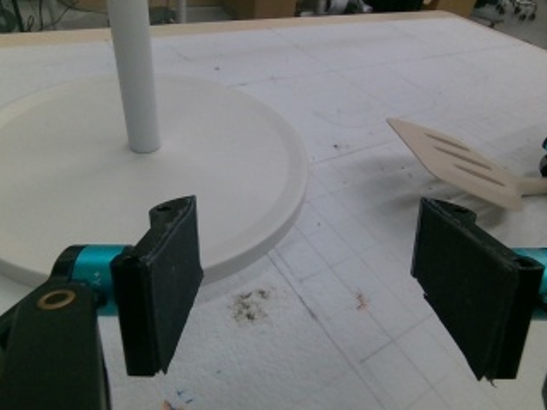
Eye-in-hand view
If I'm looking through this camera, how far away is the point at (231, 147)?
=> Around 251 millimeters.
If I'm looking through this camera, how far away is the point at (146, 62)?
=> Around 197 millimeters.
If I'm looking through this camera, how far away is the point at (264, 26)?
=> Around 481 millimeters.
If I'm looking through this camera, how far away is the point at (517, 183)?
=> Around 271 millimeters.
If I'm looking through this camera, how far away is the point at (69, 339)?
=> Around 56 millimeters.
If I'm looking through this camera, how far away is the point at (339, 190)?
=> Around 250 millimeters.
